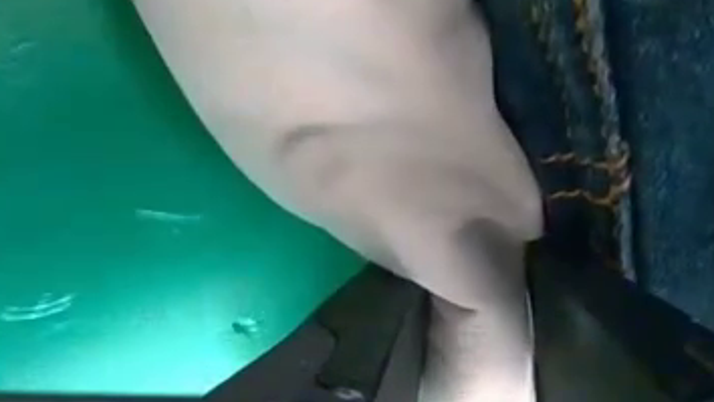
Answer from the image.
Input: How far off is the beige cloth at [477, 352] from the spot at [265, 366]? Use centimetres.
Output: I'd say 4.2 cm.
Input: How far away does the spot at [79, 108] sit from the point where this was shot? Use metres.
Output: 0.087 m.
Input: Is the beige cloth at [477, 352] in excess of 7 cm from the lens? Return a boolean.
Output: true
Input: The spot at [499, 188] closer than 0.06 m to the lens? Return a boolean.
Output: false
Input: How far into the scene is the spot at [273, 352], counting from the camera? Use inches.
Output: Depth: 2.6 in.
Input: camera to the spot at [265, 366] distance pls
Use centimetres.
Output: It's about 6.4 cm away.
